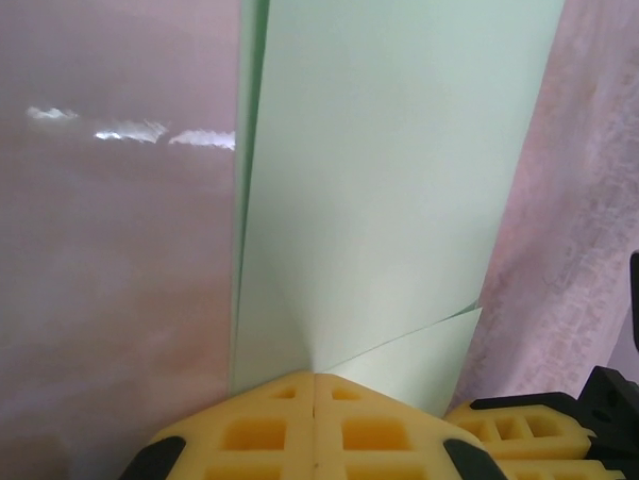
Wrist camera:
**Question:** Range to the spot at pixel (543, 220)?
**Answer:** 17.5 centimetres

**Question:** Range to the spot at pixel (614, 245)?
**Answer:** 30.0 centimetres

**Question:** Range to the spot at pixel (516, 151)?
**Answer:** 13.4 centimetres

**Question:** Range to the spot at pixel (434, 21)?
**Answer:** 8.6 centimetres

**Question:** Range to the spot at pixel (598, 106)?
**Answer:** 17.9 centimetres

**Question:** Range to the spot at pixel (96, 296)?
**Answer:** 5.5 centimetres

